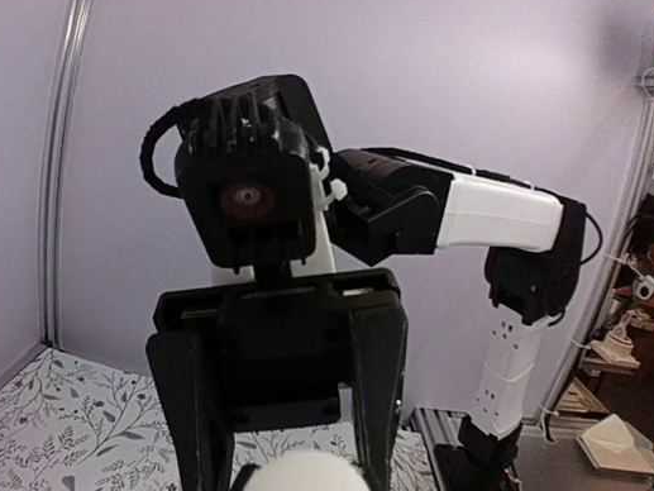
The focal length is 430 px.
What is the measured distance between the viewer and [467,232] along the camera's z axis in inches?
11.91

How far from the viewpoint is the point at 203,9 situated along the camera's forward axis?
0.596 metres

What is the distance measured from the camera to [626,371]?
116.4cm

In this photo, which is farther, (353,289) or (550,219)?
(550,219)

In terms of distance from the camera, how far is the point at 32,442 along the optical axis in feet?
1.470

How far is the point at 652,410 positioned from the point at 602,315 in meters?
2.678

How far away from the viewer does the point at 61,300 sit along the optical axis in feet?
2.342

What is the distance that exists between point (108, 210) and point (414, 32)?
583 millimetres

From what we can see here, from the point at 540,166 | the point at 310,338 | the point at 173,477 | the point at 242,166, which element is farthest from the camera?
the point at 540,166

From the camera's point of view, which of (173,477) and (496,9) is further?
(496,9)

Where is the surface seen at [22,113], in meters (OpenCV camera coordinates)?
(-0.467, -0.211, 0.531)

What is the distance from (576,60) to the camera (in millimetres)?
621

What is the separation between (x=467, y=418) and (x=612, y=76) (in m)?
0.638

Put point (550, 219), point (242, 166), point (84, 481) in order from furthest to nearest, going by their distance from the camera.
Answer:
1. point (84, 481)
2. point (550, 219)
3. point (242, 166)

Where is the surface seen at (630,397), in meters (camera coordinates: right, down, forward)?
(2.270, 1.094, 2.526)

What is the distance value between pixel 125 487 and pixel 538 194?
0.569 meters

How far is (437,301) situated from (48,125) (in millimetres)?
742

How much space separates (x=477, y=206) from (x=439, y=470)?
503mm

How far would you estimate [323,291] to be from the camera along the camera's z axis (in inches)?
6.72

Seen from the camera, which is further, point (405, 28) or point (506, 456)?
point (405, 28)

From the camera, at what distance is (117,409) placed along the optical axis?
0.578 metres

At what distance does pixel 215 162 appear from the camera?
106 millimetres

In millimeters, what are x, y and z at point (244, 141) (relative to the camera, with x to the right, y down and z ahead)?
(-21, -26, 105)
